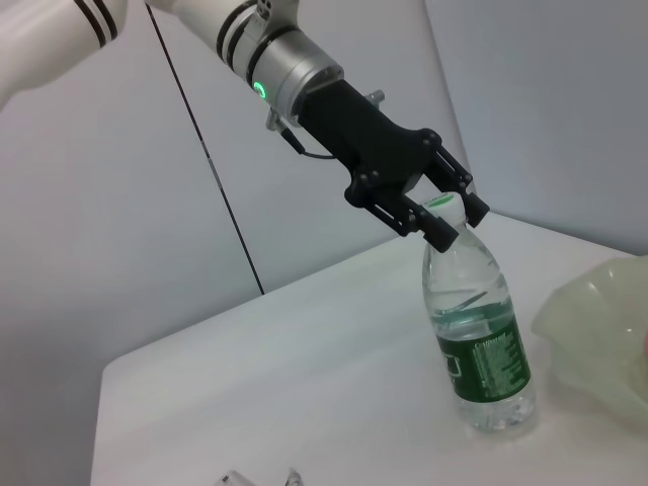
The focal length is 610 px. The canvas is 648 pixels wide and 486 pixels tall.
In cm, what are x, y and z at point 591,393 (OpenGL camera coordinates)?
(17.9, -10.3, -42.6)

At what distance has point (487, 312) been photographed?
0.45 m

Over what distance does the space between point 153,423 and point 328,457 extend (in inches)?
9.32

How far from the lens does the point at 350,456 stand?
503 mm

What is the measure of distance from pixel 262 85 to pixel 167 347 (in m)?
0.49

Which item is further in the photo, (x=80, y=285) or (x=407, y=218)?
(x=80, y=285)

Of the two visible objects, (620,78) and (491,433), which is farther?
(620,78)

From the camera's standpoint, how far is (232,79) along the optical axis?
2.741ft

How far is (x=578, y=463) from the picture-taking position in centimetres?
42.1

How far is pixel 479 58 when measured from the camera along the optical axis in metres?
0.80

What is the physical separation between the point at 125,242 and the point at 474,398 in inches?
21.69

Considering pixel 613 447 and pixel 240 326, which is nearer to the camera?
pixel 613 447

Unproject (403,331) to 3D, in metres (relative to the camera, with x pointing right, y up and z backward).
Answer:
(0.079, -0.095, -0.665)

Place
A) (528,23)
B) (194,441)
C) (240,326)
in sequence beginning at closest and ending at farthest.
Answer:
(194,441) → (528,23) → (240,326)

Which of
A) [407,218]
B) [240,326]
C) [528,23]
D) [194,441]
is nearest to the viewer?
[407,218]

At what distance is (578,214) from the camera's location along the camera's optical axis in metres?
0.74

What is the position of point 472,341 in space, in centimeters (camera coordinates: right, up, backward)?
(10.4, -7.2, -45.0)

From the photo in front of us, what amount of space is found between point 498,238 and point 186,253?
1.413 ft

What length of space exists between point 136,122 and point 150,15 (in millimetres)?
136

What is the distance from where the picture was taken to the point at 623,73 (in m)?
0.60

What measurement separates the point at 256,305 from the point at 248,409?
0.27 m

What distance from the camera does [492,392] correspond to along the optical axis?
461mm

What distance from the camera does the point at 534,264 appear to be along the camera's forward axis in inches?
28.17
